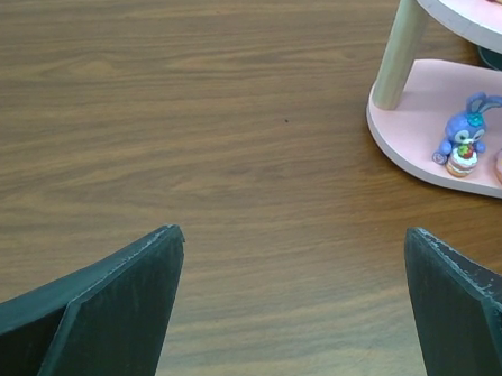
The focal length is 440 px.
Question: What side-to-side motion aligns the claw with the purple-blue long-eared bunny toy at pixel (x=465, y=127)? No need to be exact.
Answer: From here, 6 in right.

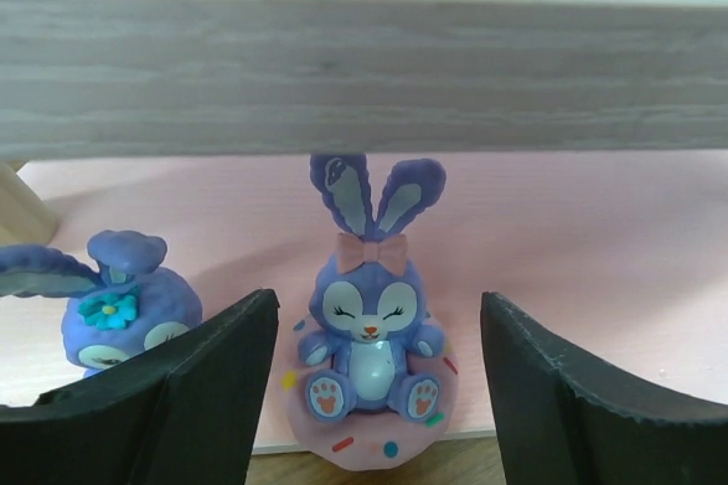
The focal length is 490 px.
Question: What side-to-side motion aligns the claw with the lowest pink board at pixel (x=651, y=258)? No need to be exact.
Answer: From here, 5 in right.

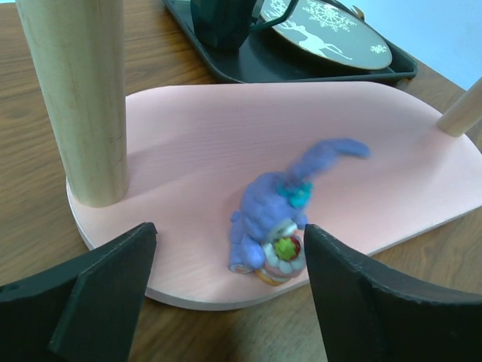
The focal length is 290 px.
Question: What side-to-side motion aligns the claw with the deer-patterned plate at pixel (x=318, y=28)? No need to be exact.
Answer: From here, 5 in right.

